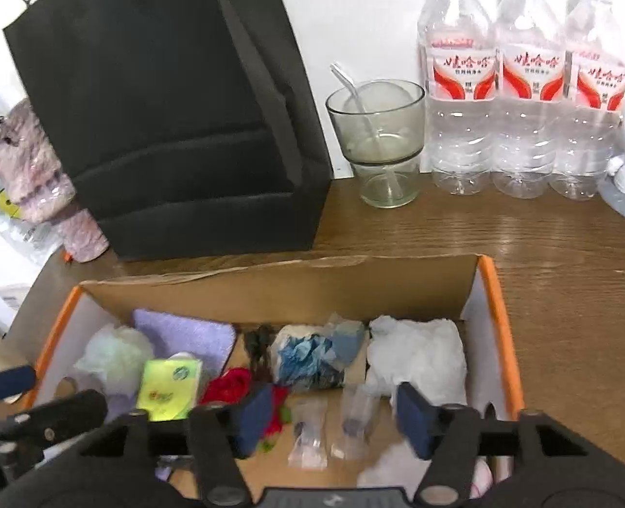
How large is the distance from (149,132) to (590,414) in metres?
0.40

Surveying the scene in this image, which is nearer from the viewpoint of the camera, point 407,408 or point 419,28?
point 407,408

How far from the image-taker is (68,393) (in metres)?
0.24

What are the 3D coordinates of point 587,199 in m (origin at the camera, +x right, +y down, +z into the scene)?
(0.282, -0.068, 0.294)

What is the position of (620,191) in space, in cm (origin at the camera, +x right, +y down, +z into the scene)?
(31.8, -8.0, 27.3)

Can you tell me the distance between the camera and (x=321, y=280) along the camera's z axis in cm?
22.7

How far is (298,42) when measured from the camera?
0.987 ft

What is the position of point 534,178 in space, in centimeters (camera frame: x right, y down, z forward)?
(22.7, -8.7, 32.0)

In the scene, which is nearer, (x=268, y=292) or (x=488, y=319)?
(x=488, y=319)

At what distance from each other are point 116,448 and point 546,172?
0.40 m

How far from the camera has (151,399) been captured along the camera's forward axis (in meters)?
0.22

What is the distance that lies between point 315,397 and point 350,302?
6.7cm

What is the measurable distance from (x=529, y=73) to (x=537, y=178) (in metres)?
0.13

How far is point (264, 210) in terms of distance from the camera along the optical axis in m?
0.31

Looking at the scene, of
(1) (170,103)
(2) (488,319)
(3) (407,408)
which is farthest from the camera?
(1) (170,103)

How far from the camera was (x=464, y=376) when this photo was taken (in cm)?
18.5

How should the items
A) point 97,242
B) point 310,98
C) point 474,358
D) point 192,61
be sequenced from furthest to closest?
point 97,242 → point 310,98 → point 192,61 → point 474,358

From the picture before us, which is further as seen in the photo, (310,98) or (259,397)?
(310,98)

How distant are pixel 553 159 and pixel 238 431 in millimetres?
365

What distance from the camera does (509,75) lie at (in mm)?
234

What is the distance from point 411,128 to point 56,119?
336 mm

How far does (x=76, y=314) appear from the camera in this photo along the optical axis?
268 millimetres

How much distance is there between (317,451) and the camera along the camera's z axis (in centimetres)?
19.7
